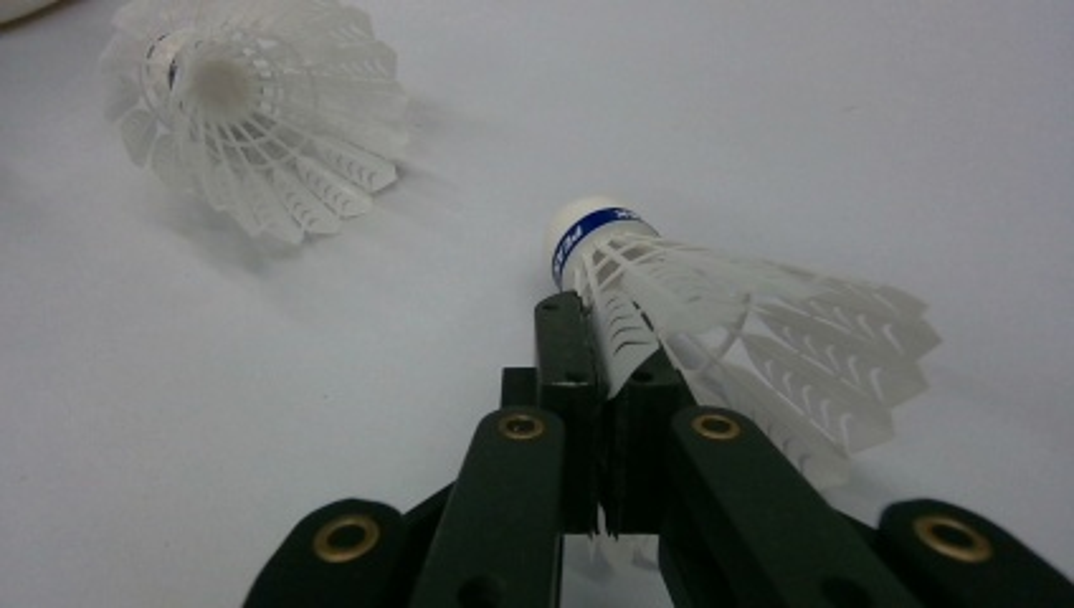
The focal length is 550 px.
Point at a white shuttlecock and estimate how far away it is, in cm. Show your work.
Pixel: (796, 345)
Edges: (583, 301), (902, 401)
Apparent size = √((902 - 583)² + (401 - 301)²) = 334 px
Real size ≈ 6.2 cm
Depth = focal length × real size / apparent size = 550 × 6.2 / 334 = 10.2 cm
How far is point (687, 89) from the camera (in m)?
0.193
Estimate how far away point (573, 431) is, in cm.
7.6
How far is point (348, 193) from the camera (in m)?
0.172
